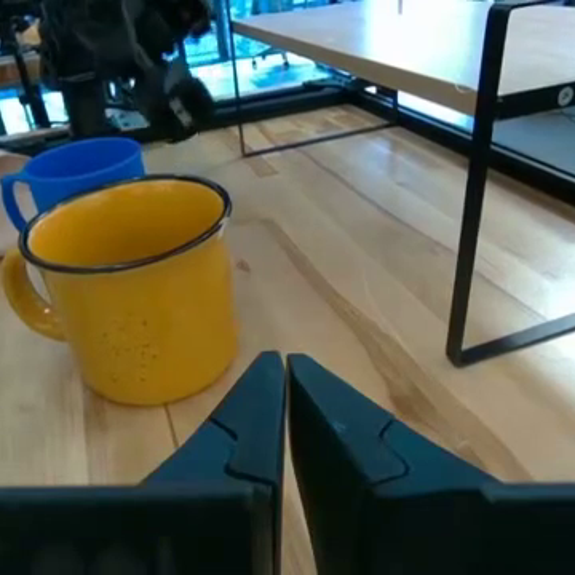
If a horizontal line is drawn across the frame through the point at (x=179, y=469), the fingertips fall above it.
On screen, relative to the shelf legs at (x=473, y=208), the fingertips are lower.
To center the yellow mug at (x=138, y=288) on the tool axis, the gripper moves 2.4 in left and 1.1 in down.
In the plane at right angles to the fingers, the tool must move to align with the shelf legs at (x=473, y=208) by 3.8 in right and 0.2 in up.
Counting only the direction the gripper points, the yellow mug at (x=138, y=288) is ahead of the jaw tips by 5.2 in.
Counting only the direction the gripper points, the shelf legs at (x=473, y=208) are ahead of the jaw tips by 5.9 in.
